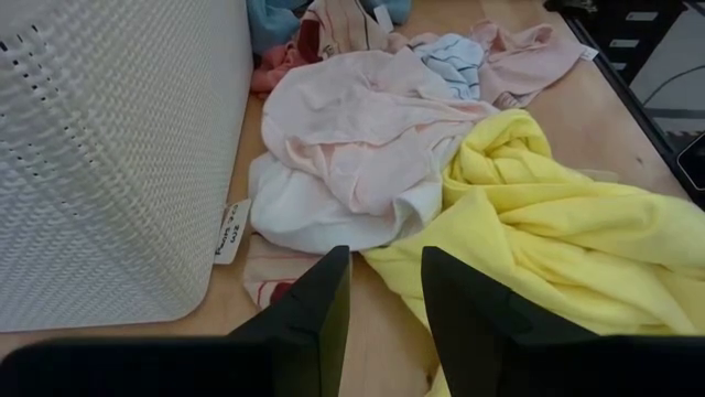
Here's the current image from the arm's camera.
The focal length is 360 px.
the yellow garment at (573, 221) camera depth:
185 mm
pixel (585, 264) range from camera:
177 mm
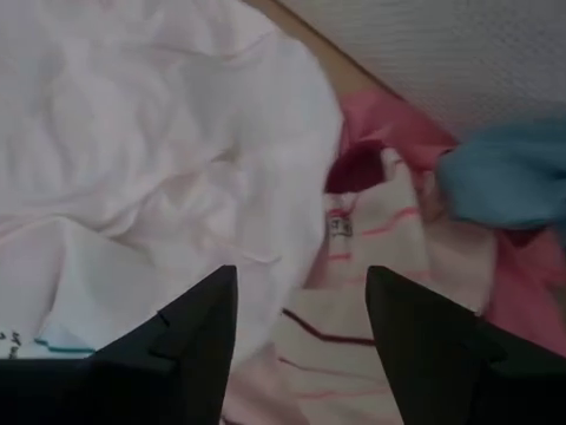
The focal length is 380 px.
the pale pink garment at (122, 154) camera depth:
184 mm
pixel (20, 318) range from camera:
188 mm
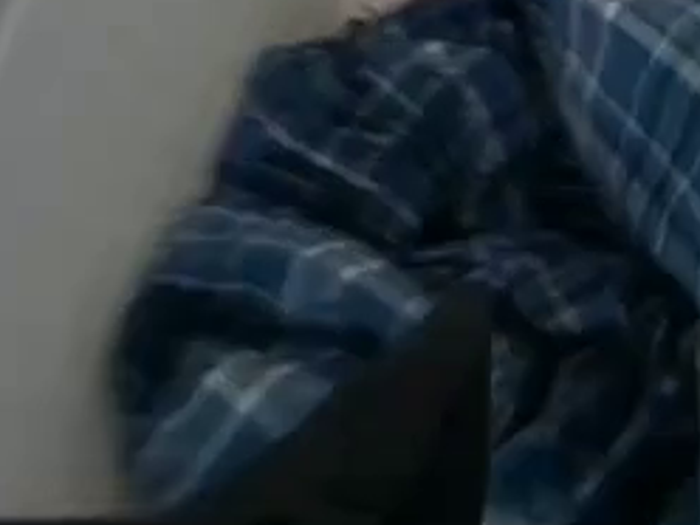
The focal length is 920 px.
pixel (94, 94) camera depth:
387 mm
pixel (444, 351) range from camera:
89 mm
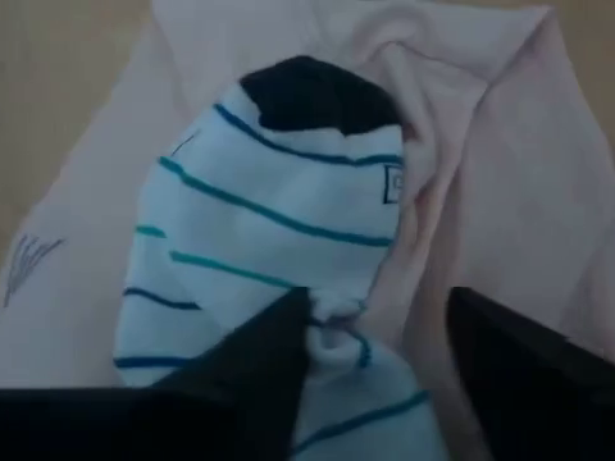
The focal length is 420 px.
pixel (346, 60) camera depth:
126 mm
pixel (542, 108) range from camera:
116 mm
